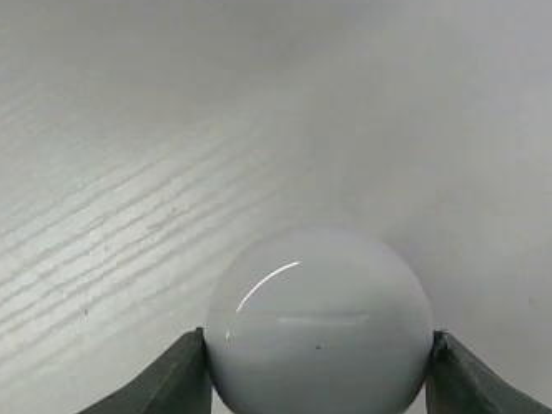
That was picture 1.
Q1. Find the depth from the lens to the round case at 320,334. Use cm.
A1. 12.7

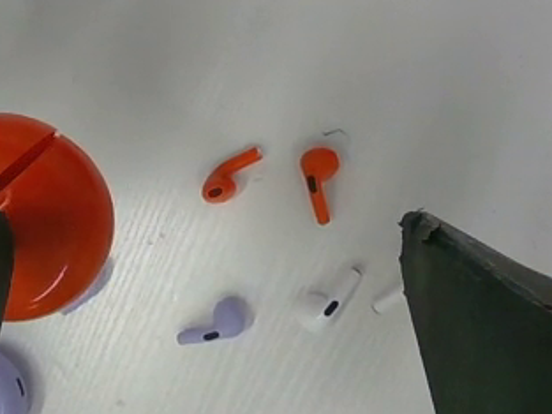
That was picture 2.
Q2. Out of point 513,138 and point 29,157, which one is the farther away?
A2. point 513,138

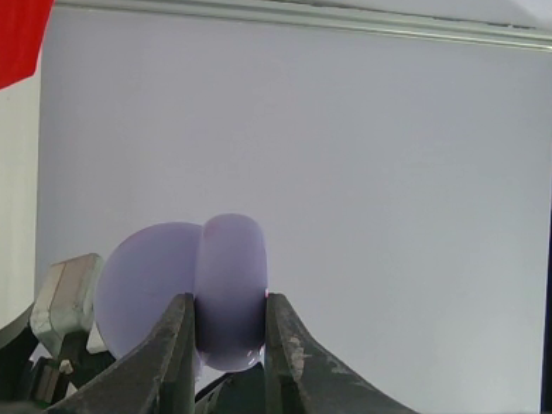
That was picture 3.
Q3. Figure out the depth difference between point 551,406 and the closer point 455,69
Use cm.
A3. 126.3

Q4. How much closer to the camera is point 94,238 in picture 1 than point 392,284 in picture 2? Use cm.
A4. 11.4

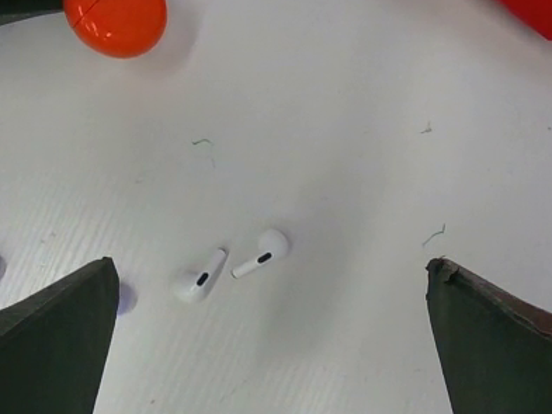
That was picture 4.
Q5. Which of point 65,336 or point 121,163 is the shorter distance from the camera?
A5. point 65,336

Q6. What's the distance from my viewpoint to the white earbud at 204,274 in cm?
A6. 27.7

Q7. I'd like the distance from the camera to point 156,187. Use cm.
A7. 29.1

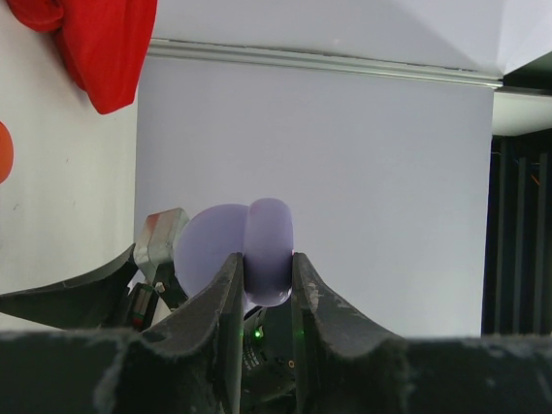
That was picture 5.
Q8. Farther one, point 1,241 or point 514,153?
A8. point 514,153

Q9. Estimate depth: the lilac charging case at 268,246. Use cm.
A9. 14.0

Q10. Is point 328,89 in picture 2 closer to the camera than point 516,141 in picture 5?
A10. yes

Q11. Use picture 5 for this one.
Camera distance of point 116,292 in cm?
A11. 27.3

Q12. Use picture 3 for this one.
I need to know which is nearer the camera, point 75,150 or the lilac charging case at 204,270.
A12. lilac charging case at 204,270

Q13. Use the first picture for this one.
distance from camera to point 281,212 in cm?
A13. 18.7

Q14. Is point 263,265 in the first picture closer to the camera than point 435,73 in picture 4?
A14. yes

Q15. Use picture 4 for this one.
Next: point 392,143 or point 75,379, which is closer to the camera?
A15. point 75,379

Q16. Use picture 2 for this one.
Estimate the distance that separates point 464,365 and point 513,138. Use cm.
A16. 19.3

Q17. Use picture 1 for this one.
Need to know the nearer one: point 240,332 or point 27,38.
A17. point 240,332

